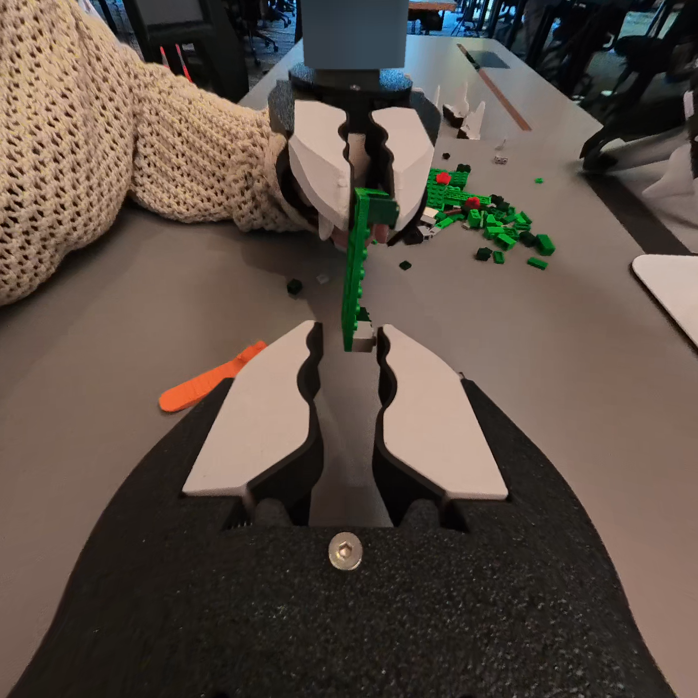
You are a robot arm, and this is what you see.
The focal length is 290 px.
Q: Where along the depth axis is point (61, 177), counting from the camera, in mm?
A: 212 mm, roughly.
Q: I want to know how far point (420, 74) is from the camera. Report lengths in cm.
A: Around 80.5 cm.
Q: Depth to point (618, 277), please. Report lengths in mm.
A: About 268 mm from the camera.
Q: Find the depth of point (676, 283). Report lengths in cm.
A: 25.8 cm or so.
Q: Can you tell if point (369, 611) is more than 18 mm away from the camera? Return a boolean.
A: true
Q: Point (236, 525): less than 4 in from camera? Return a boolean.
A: true
